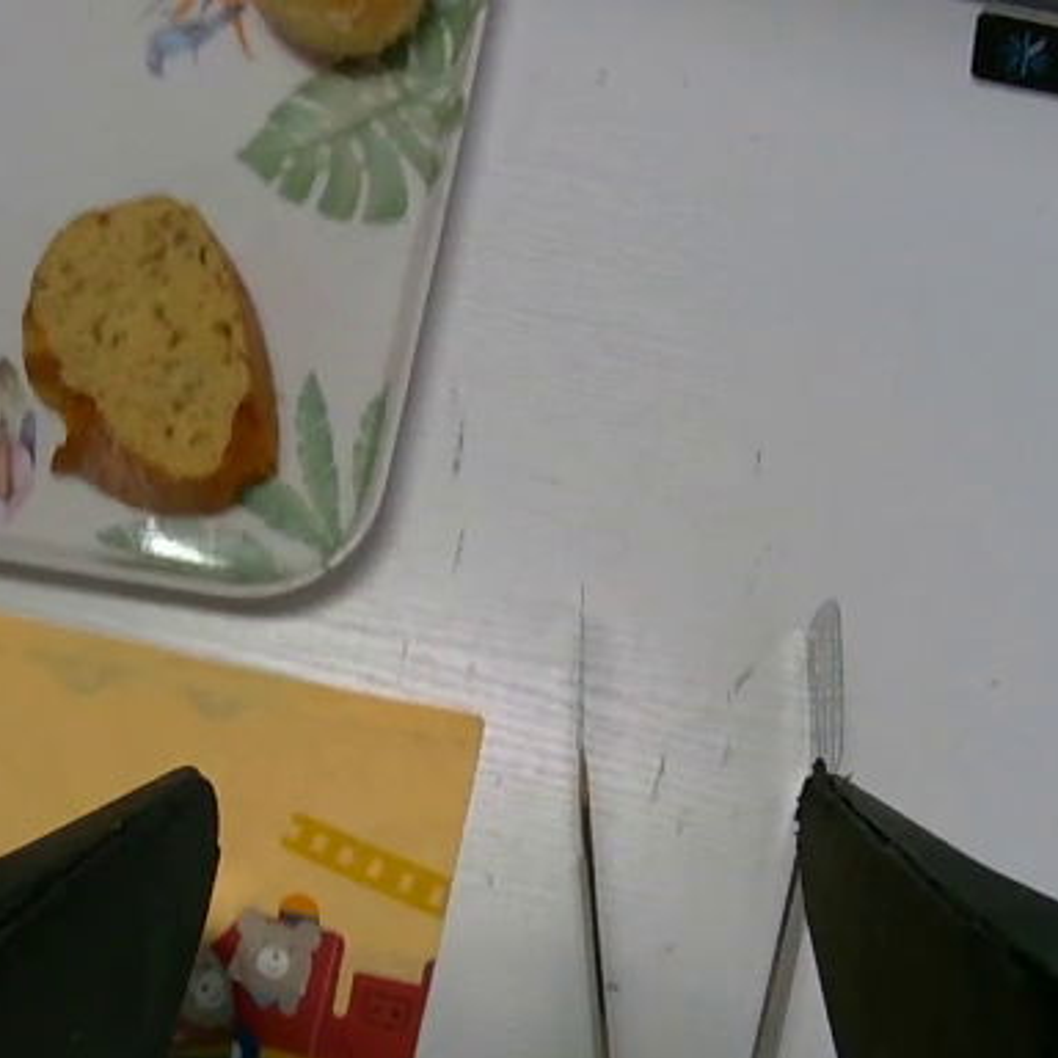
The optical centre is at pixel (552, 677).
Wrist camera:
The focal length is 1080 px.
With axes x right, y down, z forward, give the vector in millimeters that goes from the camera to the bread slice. (-130, -108, 354)
